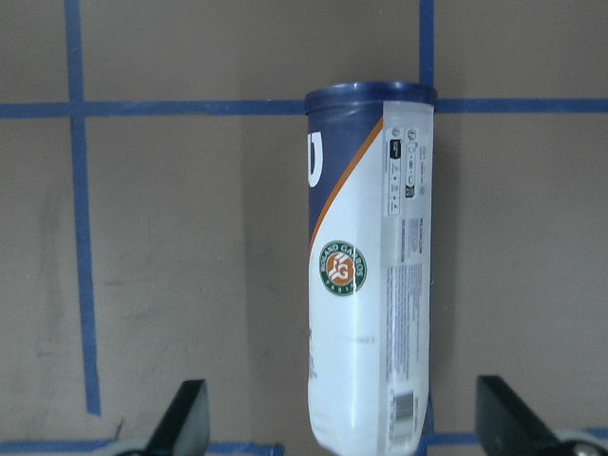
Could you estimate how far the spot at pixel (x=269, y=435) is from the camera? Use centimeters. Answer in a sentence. The spot at pixel (x=269, y=435) sits 32 centimeters from the camera.
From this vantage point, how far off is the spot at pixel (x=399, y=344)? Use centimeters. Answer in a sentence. The depth of the spot at pixel (x=399, y=344) is 24 centimeters.
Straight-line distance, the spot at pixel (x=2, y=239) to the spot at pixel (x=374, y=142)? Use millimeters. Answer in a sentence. The real-world distance between the spot at pixel (x=2, y=239) and the spot at pixel (x=374, y=142) is approximately 262 millimeters.
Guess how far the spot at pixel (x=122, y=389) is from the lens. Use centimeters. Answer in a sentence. From the viewpoint of this photo, the spot at pixel (x=122, y=389) is 32 centimeters away.
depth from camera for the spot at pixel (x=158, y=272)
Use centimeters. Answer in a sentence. Relative to the camera, the spot at pixel (x=158, y=272) sits at a depth of 31 centimeters.
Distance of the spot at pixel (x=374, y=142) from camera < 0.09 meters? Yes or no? no
